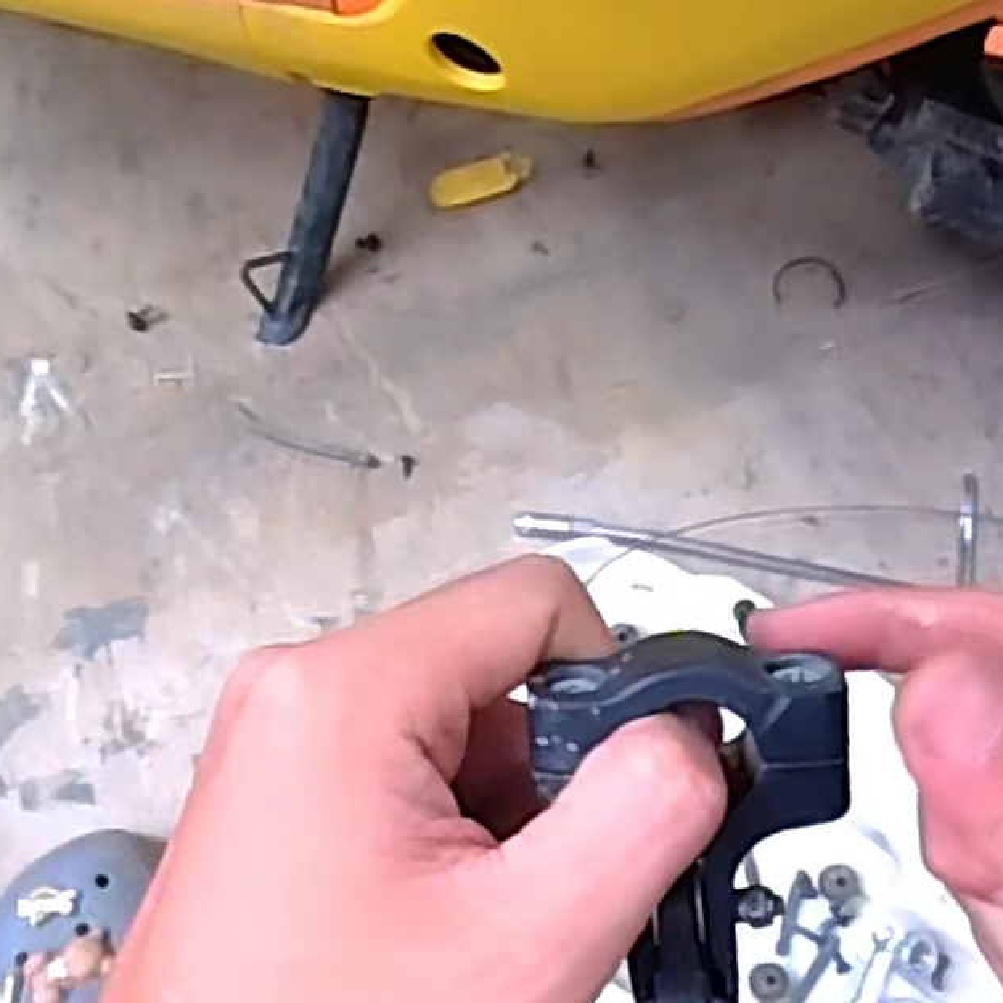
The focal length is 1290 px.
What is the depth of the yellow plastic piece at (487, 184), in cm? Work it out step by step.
Edges: (429, 197), (533, 163)
Physical size ≈ 7.6 cm
Apparent size = √((533 − 429)² + (197 − 163)²) = 109 px
Distance = focal length × physical size / apparent size = 1290 × 7.6 / 109 = 89.9 cm
